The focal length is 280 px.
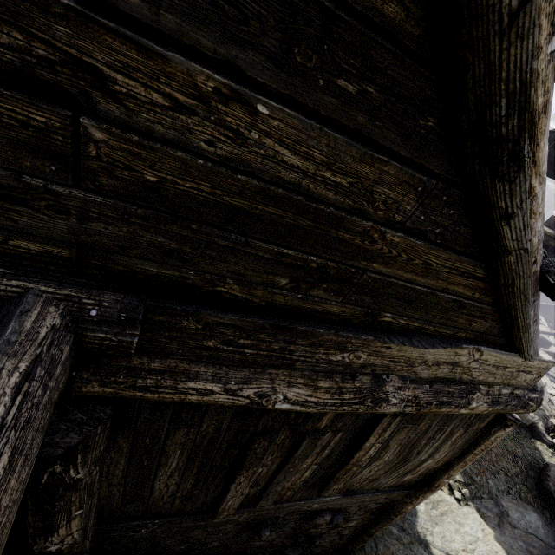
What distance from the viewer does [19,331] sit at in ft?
3.86

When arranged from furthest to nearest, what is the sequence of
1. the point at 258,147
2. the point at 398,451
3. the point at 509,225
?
the point at 398,451
the point at 509,225
the point at 258,147

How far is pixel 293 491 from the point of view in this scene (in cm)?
338

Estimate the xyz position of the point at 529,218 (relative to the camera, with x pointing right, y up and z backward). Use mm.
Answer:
(1294, 301, -1426)

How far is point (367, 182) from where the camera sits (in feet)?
4.20

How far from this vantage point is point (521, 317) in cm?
216

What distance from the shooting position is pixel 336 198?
1314mm

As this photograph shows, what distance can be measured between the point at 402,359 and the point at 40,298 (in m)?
2.39

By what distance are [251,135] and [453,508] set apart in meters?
10.8

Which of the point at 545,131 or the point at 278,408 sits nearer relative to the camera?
the point at 545,131

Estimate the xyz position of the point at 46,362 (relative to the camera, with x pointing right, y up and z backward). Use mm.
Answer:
(-995, -364, -1195)

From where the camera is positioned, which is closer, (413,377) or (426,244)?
(426,244)

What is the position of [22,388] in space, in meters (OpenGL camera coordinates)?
(-0.99, -0.43, -1.07)

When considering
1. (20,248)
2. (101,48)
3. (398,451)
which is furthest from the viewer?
(398,451)

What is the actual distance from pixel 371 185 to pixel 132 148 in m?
1.02

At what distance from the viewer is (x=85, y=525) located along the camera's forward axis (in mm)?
2307

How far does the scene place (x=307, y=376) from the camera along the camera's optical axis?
2092 mm

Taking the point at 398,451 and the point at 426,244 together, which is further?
the point at 398,451

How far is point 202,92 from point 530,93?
3.79 feet

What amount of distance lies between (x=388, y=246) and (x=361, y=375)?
1171 millimetres

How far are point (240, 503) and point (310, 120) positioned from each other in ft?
13.1

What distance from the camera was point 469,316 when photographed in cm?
219

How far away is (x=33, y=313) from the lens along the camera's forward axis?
1256 millimetres
